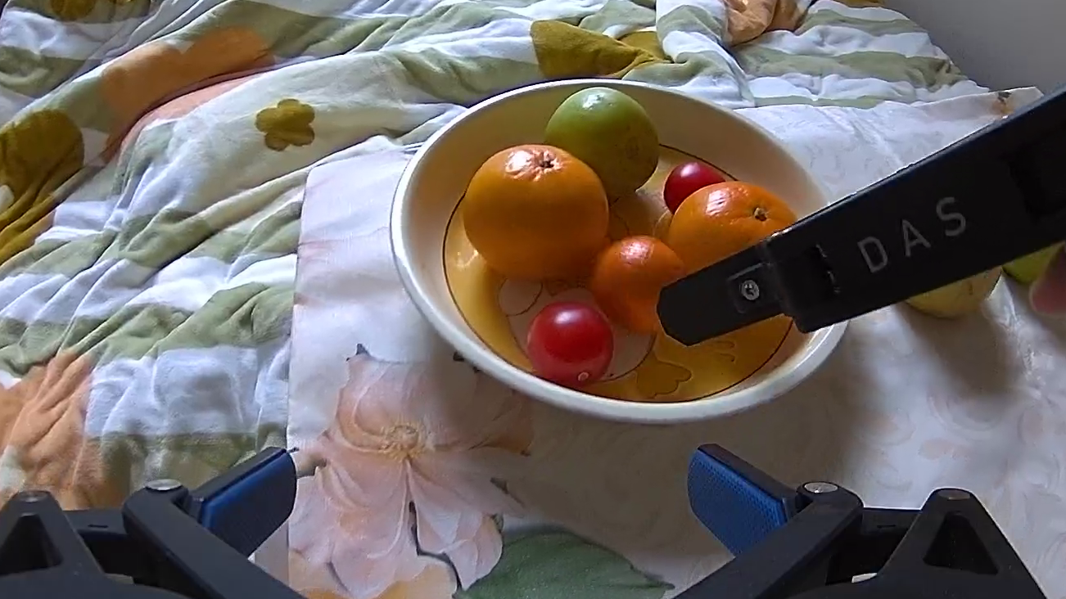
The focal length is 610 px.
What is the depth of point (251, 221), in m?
0.565
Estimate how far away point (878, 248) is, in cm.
8.8
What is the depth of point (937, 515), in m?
0.075
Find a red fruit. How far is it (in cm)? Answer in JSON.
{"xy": [570, 337], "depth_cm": 20.7}
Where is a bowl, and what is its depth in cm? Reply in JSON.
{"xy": [711, 134], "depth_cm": 28.9}
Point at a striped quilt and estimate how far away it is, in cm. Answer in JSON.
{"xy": [65, 285], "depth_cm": 52.0}
